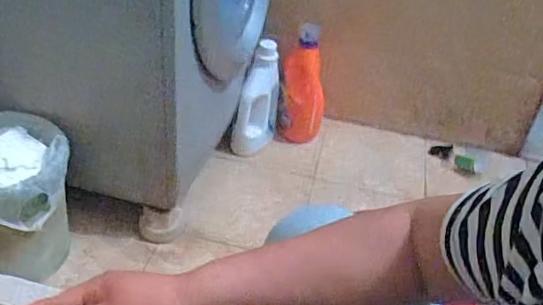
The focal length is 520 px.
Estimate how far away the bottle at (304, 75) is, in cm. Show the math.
Edges: (308, 22), (300, 143)
Actual span ≈ 34.6 cm
Span in the image = √((308 - 300)² + (143 - 22)²) = 121 px
Distance = focal length × actual span / span in the image = 520 × 34.6 / 121 = 148.7 cm
